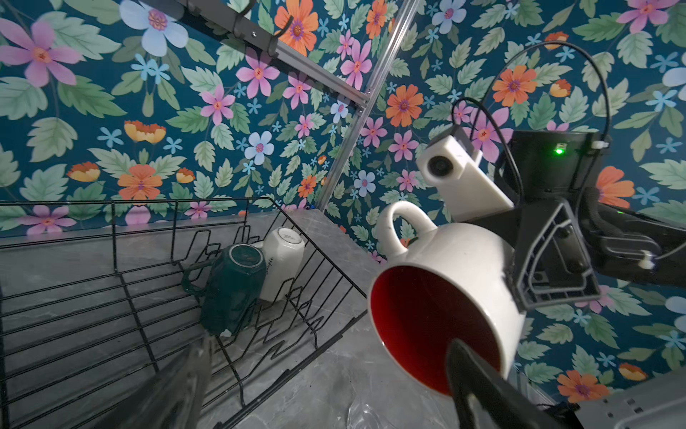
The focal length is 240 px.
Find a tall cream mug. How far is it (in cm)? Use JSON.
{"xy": [283, 263], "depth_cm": 41.2}
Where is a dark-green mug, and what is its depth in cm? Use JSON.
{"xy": [234, 286], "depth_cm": 32.1}
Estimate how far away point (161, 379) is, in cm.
7.7
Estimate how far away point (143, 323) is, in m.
0.345
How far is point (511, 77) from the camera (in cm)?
59.9
